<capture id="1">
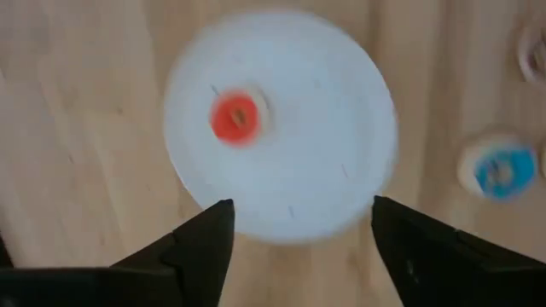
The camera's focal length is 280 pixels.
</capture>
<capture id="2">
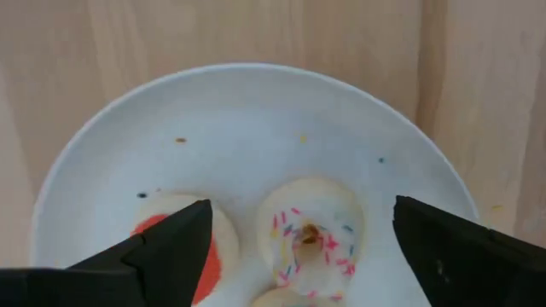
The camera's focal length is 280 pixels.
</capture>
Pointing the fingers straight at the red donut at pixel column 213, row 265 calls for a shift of 3.7 centimetres left and 2.9 centimetres down.
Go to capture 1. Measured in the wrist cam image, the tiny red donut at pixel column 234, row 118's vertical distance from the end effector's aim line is 0.7 centimetres up.
